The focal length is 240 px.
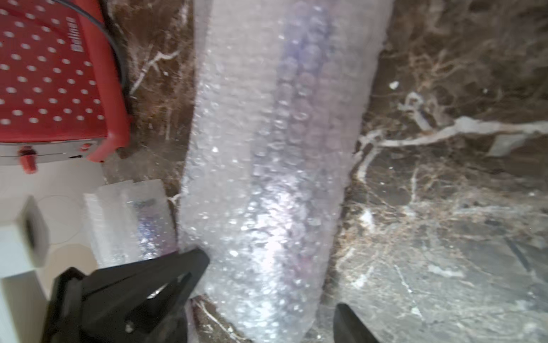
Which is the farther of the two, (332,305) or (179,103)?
(179,103)

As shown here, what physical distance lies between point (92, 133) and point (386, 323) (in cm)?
39.3

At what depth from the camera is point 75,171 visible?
21.01 inches

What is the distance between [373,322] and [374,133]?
123mm

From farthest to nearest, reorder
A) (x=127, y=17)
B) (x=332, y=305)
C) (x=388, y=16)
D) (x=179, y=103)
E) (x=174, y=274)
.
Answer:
(x=127, y=17)
(x=179, y=103)
(x=332, y=305)
(x=174, y=274)
(x=388, y=16)

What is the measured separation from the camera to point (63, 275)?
0.554ft

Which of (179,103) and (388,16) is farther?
(179,103)

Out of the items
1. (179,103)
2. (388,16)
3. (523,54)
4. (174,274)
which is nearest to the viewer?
(523,54)

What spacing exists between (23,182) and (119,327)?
54.6cm

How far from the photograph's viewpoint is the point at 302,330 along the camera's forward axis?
0.17 m

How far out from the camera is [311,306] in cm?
16.7

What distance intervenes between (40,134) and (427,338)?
42.5 centimetres

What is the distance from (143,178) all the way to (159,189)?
0.08m

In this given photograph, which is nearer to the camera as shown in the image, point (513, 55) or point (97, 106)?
point (513, 55)

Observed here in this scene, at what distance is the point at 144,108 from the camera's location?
1.090 ft

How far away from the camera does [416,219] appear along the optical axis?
14.3 cm

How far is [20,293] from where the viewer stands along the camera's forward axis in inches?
4.53

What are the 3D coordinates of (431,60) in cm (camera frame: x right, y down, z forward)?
(7.8, -5.1, 12.6)

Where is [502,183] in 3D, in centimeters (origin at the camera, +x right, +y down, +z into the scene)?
(10.6, 0.6, 11.8)

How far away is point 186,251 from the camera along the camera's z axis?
0.624 ft

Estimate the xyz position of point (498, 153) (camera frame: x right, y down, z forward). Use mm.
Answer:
(103, -8, 117)

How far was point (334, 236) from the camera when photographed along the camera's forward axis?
178 millimetres

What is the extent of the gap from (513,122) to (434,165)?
0.109 feet
